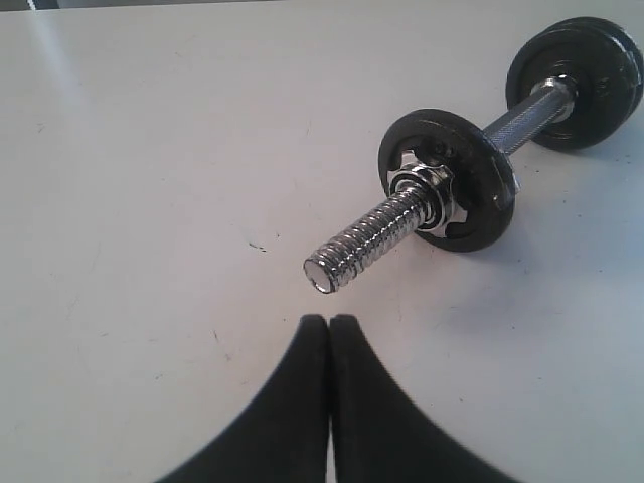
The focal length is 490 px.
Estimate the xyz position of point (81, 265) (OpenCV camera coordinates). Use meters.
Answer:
(-0.149, 0.029, 0.311)

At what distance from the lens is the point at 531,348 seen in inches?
10.24

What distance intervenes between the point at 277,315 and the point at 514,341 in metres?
0.128

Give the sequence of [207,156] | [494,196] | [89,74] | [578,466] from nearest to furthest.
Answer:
[578,466] → [494,196] → [207,156] → [89,74]

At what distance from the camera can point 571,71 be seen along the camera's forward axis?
14.19 inches

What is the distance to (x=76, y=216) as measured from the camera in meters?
0.345

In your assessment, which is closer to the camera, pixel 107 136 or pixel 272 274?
pixel 272 274

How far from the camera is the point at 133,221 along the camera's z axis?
13.38 inches

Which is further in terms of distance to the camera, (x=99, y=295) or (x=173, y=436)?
(x=99, y=295)

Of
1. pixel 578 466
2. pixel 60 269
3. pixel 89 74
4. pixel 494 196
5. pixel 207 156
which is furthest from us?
pixel 89 74

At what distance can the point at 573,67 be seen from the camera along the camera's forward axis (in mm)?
359

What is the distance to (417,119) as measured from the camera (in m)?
0.281

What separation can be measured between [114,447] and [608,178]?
361 mm

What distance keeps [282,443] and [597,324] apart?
25.6 cm

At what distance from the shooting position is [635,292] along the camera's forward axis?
0.286 meters

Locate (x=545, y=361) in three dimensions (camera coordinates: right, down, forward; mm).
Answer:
(115, 73, 254)

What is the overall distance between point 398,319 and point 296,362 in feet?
0.628

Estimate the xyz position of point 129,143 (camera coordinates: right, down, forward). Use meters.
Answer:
(-0.158, -0.063, 0.412)

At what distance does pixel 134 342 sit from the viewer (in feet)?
0.881

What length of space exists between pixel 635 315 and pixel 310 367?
25.5 cm

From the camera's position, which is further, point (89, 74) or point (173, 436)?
point (89, 74)

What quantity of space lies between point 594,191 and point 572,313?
120 mm

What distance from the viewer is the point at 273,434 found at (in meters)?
0.070
